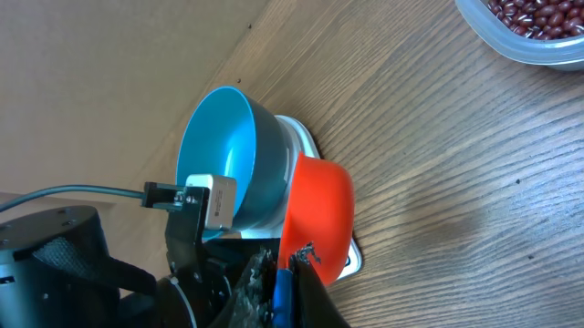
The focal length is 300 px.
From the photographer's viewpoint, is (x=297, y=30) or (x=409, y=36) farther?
(x=297, y=30)

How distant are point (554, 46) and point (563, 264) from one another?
13.5 cm

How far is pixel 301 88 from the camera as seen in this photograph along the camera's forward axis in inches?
15.34

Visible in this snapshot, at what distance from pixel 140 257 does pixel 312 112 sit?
1.939ft

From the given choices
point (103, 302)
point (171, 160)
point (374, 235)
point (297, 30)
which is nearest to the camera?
point (103, 302)

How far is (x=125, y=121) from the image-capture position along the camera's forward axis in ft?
2.090

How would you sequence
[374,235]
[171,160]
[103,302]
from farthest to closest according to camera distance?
[171,160] > [374,235] > [103,302]

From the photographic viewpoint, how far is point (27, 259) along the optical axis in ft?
0.445

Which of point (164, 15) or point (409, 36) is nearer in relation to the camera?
point (409, 36)

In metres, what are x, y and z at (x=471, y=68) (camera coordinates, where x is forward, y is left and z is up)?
(0.244, -0.151, 0.078)

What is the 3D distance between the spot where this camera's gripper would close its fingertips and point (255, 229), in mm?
241

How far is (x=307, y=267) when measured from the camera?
0.266ft

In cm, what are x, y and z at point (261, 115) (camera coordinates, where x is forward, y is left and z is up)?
(28.8, 2.7, 4.6)

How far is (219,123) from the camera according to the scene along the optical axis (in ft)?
1.249

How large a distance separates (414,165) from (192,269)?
0.673 ft

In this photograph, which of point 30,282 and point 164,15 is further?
point 164,15

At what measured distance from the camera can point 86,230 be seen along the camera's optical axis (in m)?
0.157

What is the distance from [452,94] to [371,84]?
0.084 metres

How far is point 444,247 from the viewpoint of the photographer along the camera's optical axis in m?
0.236

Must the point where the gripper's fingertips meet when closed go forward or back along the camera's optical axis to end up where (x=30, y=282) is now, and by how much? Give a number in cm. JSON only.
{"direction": "forward", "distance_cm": 4.2}

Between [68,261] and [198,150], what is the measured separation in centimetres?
25.1

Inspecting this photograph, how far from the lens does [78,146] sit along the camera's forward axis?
0.663 metres

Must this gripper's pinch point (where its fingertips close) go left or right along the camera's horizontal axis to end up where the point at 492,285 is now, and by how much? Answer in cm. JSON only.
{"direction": "right", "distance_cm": 14.5}

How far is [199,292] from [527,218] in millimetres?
236

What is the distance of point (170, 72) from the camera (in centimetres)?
55.7

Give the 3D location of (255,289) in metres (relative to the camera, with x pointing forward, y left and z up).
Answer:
(0.069, 0.008, -0.030)

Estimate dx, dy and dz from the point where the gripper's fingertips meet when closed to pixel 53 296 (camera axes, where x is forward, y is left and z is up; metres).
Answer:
(0.048, 0.114, -0.030)
